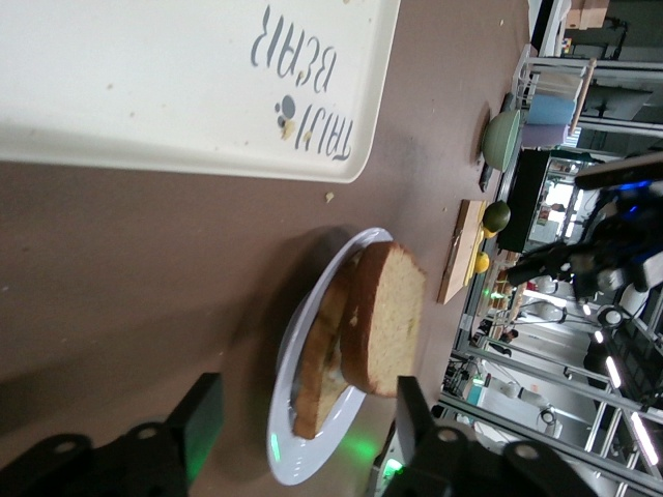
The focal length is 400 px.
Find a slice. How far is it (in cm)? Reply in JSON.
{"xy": [380, 320], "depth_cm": 27.1}
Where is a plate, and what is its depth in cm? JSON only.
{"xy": [295, 458], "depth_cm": 30.9}
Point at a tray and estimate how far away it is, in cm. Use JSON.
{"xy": [238, 88], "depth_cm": 19.6}
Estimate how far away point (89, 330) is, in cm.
16.1
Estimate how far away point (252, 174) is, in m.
0.212
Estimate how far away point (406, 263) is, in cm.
30.3
